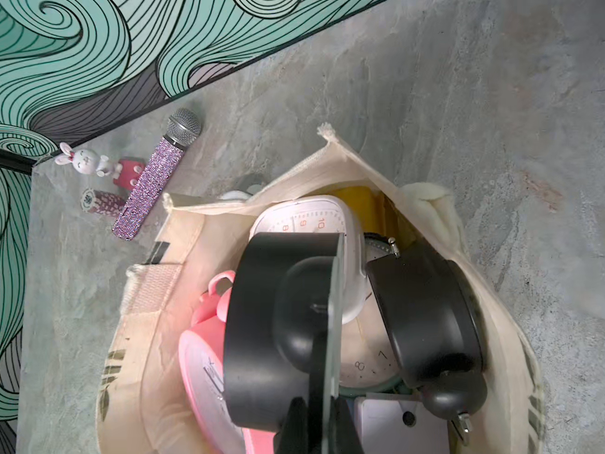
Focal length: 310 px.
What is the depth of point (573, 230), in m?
0.33
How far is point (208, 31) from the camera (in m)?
0.50
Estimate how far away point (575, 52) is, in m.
0.36
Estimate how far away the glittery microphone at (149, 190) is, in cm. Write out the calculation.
Physical size ≈ 24.7 cm
Opposite edges: (125, 239), (191, 111)
Apparent size = sqrt((191 - 125)^2 + (239 - 111)^2) = 144 px
Depth = focal length * physical size / apparent size = 310 * 24.7 / 144 = 53.2 cm
